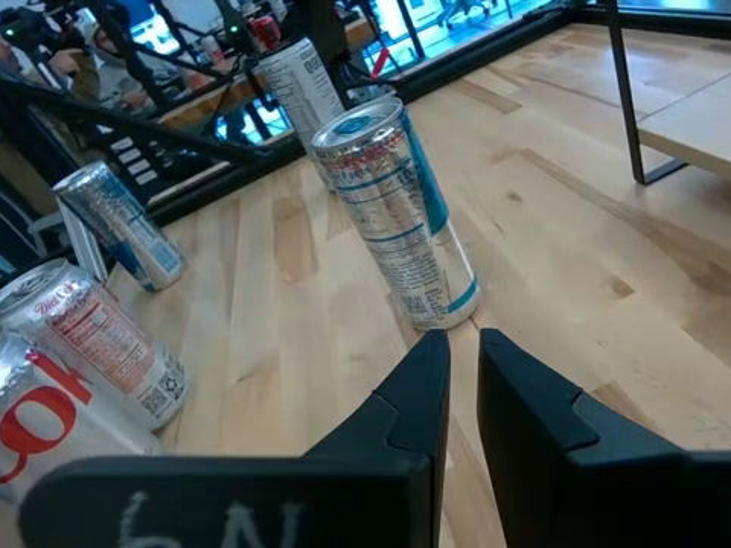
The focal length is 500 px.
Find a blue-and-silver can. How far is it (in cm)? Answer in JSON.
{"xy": [92, 191], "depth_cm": 47.4}
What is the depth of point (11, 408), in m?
0.21
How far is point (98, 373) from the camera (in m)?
0.28
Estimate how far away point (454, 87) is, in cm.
68.1
